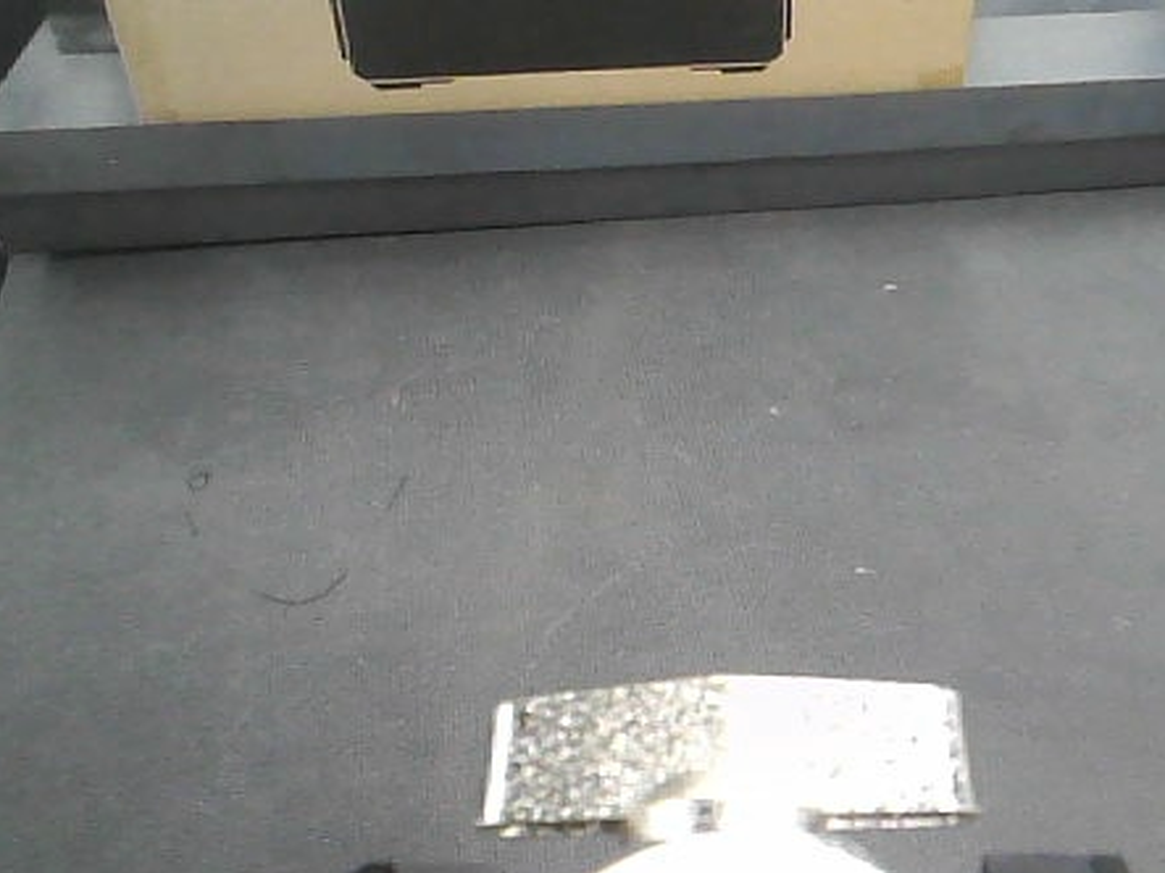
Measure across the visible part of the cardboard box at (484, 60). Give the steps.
Real size ≈ 43.0 cm
Opposite edges: (127, 60), (963, 60)
Size in pixels = 963 - 127 = 836 px
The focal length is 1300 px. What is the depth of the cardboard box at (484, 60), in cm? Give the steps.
Depth = focal length * real size / size in pixels = 1300 * 43.0 / 836 = 66.9 cm
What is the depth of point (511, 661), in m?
0.577
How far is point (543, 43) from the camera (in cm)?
65.4
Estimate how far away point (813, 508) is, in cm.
64.4
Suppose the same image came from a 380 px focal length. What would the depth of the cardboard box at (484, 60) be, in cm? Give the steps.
Depth = focal length * real size / size in pixels = 380 * 43.0 / 836 = 19.5 cm
